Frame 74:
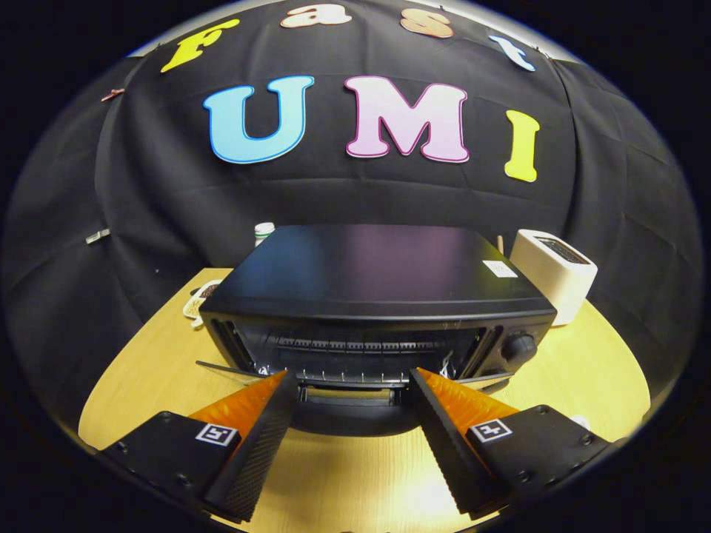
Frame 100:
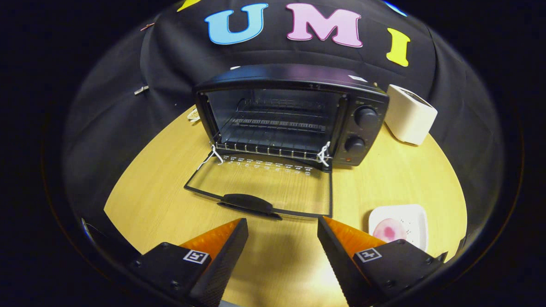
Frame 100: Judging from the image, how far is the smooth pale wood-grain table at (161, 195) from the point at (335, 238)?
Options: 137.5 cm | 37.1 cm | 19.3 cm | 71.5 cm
37.1 cm
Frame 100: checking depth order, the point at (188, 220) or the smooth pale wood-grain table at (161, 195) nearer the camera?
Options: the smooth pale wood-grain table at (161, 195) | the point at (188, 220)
the point at (188, 220)
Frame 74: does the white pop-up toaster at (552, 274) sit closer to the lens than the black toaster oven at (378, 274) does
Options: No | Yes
No
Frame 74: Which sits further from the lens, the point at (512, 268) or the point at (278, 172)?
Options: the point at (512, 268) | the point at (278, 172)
the point at (278, 172)
